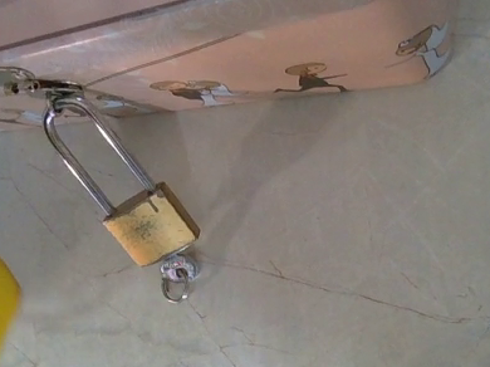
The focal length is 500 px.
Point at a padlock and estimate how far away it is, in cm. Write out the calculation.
Position in the image: (152, 225)
Edges: (49, 104), (175, 253)
Apparent span = sqrt((175 - 49)^2 + (253 - 104)^2) = 195 px
Actual span: about 7.4 cm
Distance from the camera = focal length * actual span / apparent span = 500 * 7.4 / 195 = 19.0 cm
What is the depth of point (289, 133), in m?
0.185
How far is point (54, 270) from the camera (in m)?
0.255
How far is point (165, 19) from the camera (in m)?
0.115
